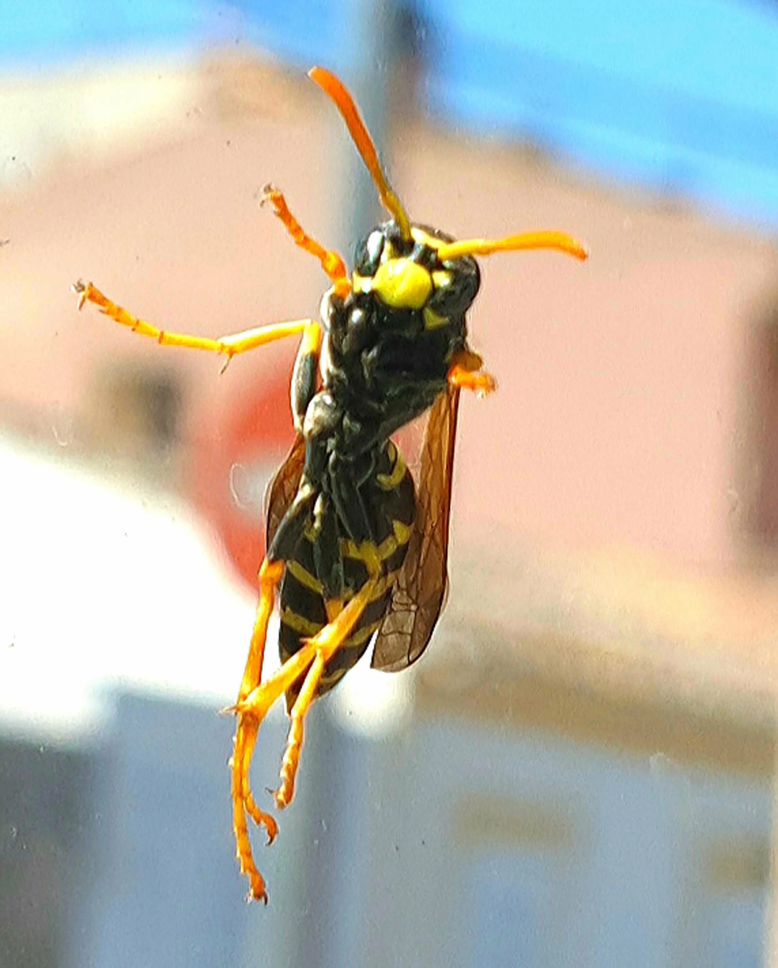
Check the length of the wasp at (x=353, y=462). Answer in a sentence.
It measures roughly 2.3 centimeters.
Find the true width of the wasp at (x=353, y=462). Tell me briefly.
roughly 1.1 centimeters
For this image, determine the depth of the wasp at (x=353, y=462). Tell me briefly.
About 6.8 centimeters.
